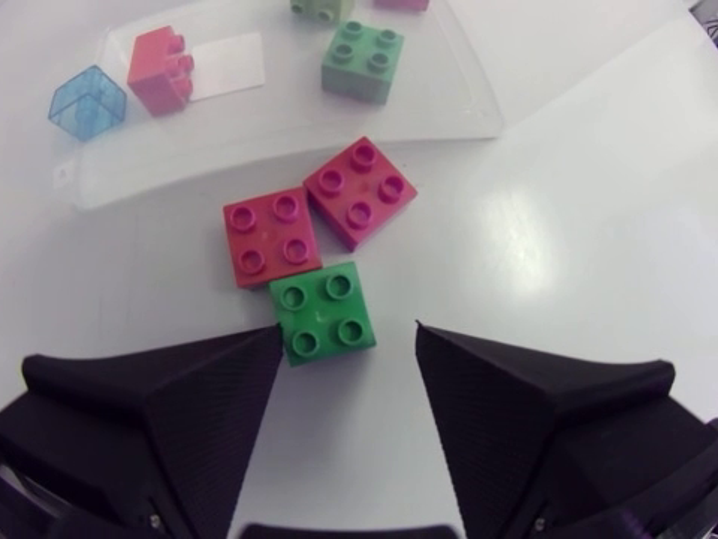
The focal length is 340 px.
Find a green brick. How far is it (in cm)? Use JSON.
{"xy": [317, 297], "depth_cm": 11.5}
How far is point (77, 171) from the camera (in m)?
0.14
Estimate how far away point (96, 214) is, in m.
0.14
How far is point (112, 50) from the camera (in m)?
0.15
